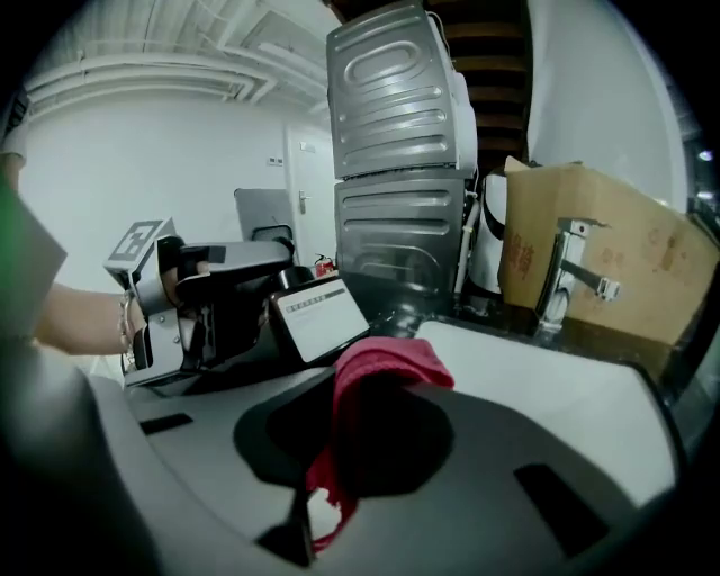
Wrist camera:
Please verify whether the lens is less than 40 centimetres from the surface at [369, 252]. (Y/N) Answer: N.
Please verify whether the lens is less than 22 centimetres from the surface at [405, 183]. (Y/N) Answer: N.
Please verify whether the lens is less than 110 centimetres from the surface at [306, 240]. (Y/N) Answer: N.
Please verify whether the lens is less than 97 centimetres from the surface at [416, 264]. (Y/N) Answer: Y.
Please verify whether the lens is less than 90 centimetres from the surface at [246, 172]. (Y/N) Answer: N.
